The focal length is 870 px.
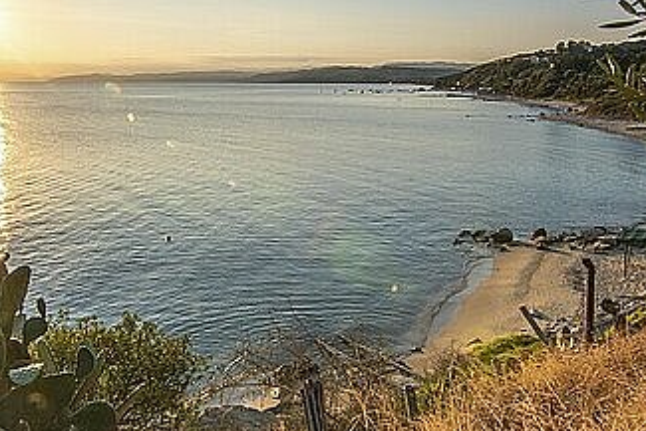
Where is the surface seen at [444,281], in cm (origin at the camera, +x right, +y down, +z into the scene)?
(362, 197, 2629)

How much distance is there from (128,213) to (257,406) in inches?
982

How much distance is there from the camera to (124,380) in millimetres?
9222

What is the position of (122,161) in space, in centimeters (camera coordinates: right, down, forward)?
(-1346, -360, 5735)

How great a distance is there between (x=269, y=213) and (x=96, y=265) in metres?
12.1

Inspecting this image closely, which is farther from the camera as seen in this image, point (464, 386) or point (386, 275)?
point (386, 275)

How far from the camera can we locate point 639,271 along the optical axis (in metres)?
25.6

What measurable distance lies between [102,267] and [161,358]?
17.9 metres

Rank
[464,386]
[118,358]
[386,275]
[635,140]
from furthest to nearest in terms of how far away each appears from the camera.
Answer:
1. [635,140]
2. [386,275]
3. [118,358]
4. [464,386]

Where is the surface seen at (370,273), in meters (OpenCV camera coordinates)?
(1.46, 1.78, 26.96)

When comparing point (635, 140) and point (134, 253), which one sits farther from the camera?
point (635, 140)

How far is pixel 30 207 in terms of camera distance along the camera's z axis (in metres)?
38.5

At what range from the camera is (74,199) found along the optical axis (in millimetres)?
40638

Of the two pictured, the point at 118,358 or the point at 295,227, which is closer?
the point at 118,358

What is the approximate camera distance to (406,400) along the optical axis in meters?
6.87

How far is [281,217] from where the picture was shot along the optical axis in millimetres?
37180

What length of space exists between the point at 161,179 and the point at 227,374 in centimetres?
3645

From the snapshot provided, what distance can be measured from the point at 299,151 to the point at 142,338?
5443 centimetres

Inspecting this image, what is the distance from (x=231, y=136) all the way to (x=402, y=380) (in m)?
66.8

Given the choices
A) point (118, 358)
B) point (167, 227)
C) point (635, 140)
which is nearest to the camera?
point (118, 358)

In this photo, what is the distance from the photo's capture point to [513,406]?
18.2 feet

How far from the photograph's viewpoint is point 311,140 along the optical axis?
7423 centimetres

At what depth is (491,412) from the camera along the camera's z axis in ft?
18.3
